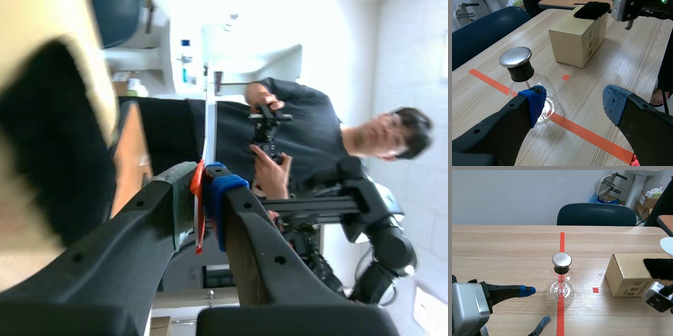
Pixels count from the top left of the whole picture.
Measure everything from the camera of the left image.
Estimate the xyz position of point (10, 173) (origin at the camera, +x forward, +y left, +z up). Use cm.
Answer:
(10.6, 8.5, -0.3)

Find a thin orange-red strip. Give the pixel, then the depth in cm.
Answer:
(199, 202), 11.0 cm

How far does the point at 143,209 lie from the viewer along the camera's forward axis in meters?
0.084

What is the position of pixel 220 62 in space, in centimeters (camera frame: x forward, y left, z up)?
(307.5, 9.2, 117.3)

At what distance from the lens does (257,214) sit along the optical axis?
82 millimetres

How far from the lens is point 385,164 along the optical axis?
250.9cm

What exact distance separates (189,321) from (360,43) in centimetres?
309.7

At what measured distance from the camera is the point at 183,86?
2445 mm

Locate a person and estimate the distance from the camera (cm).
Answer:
(293, 133), 98.3 cm

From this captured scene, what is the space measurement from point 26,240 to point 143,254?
0.103 meters

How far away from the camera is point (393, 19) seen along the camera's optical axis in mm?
2302

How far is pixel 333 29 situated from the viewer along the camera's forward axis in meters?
2.474

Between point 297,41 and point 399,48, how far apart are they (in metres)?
0.866

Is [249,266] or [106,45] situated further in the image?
[106,45]

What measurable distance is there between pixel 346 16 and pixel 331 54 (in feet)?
1.136

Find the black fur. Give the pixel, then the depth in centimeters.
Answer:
(53, 140), 12.0 centimeters

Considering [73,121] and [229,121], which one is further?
[229,121]

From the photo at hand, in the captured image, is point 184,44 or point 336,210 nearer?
point 336,210

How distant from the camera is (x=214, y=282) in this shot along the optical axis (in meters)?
4.119

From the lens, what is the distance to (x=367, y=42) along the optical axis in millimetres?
2498
